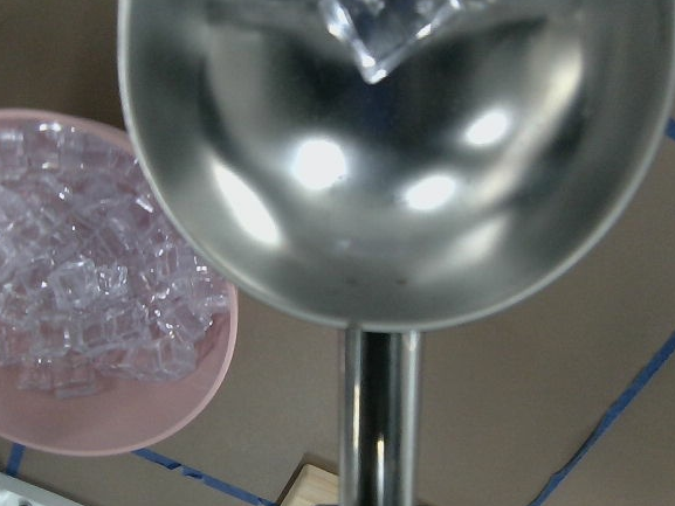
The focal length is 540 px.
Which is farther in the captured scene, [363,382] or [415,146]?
[415,146]

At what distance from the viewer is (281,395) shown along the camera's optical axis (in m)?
0.418

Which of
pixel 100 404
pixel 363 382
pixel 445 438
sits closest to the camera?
pixel 363 382

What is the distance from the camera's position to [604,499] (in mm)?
441

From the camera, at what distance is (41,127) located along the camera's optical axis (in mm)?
270

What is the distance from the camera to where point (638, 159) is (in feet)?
0.367

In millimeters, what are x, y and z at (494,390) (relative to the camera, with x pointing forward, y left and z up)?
(409, -117, -103)

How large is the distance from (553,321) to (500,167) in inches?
11.63

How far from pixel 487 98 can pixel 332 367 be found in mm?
307

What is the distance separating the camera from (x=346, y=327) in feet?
0.347

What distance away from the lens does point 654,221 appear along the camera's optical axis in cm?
35.9

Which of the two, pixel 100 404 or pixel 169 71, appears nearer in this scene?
pixel 169 71

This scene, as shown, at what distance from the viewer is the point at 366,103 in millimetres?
130

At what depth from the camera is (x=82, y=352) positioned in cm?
34.5

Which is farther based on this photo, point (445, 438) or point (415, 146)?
point (445, 438)

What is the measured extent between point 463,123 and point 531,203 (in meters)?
0.025

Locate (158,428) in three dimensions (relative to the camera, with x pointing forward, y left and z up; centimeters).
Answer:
(31.7, 10.5, -10.3)

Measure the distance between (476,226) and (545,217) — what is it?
0.047 feet

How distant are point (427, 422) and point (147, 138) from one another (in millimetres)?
367

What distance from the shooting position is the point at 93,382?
0.352 m

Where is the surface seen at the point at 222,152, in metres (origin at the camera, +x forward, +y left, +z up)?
(0.119, 0.025, 0.022)

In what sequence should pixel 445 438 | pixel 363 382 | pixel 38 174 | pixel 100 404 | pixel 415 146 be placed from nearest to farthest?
1. pixel 363 382
2. pixel 415 146
3. pixel 38 174
4. pixel 100 404
5. pixel 445 438

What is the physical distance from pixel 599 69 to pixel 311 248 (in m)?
0.075
